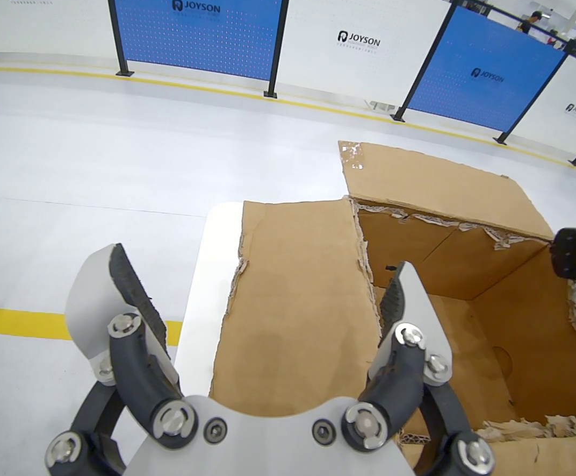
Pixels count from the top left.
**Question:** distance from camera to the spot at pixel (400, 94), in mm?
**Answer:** Close to 2755 millimeters.

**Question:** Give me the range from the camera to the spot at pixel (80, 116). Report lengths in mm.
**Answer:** The depth is 1672 millimeters.

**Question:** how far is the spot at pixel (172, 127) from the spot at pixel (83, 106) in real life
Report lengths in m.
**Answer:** About 0.691 meters, straight-line.

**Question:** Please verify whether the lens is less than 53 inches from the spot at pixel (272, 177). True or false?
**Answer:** false

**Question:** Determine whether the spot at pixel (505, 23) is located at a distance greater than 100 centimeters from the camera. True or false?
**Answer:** true

